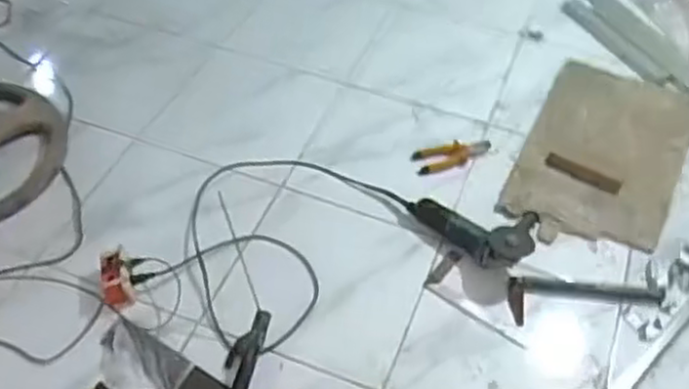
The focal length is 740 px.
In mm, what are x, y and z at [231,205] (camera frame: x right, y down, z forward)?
(-278, 28, 1822)

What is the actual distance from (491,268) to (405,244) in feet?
0.683

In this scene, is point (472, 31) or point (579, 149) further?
point (472, 31)

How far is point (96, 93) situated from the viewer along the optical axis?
6.987 ft

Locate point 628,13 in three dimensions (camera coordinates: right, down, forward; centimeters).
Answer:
(97.4, -62.0, 252.6)

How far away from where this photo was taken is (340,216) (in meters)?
1.815

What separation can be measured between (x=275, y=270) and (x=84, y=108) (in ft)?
2.634

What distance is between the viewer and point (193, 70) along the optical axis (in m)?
2.262

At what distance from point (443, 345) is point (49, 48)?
159.3 centimetres

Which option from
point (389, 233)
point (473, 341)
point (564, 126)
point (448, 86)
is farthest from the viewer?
point (448, 86)

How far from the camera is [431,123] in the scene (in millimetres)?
2071

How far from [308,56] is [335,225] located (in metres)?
0.751

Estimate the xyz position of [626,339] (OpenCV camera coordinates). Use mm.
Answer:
(613, 315, 1605)

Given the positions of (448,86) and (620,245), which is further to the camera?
(448,86)

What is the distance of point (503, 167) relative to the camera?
1.922 metres

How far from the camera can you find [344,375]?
1507mm

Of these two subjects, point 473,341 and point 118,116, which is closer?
point 473,341

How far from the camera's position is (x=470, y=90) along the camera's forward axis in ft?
7.269

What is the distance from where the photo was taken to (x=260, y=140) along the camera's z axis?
2016 millimetres

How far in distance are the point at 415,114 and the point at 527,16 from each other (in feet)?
2.117

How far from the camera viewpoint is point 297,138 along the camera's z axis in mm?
2034

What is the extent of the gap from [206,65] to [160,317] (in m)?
0.957

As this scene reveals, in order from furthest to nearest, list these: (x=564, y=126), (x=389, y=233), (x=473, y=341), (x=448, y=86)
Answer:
(x=448, y=86) → (x=564, y=126) → (x=389, y=233) → (x=473, y=341)
